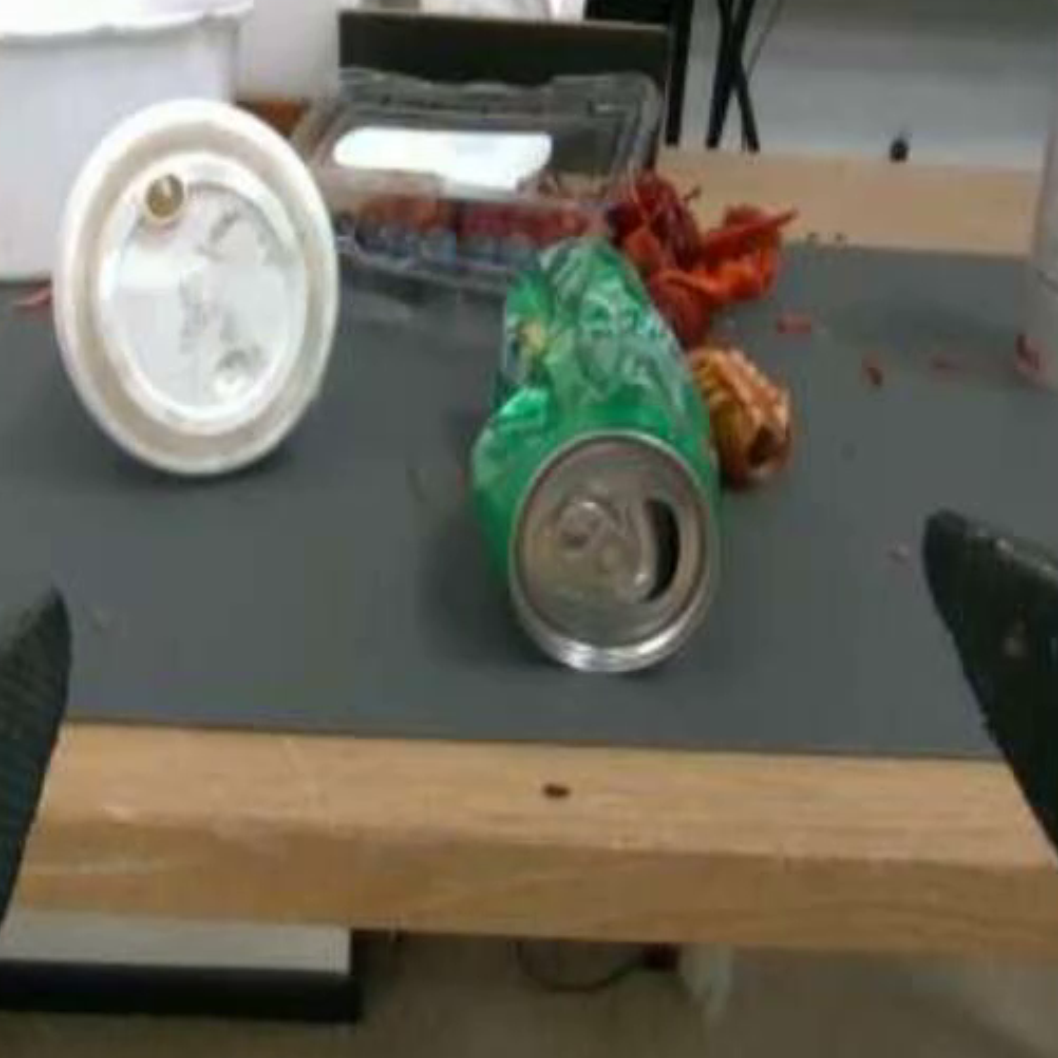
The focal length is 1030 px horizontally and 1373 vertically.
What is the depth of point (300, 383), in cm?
34.4
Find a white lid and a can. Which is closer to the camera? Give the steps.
White lid: pixel (197, 239), depth ≈ 32.2 cm
Can: pixel (592, 461), depth ≈ 25.4 cm
Compare the depths: 25.4 < 32.2
Answer: can
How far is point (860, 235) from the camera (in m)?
0.64
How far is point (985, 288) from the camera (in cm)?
56.5
